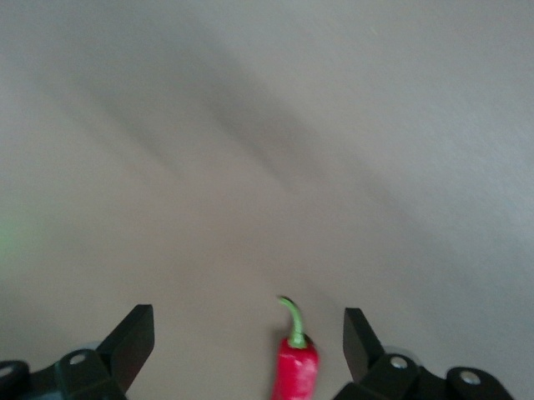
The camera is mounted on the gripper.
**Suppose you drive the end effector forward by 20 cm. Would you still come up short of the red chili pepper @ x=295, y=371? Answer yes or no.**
no

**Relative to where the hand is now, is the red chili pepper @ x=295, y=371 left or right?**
right

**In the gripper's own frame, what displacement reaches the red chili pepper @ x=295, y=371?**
right: 3.5 cm, then down: 11.3 cm, then forward: 13.9 cm

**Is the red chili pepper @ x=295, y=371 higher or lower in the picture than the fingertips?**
lower

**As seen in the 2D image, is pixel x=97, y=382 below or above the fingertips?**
below

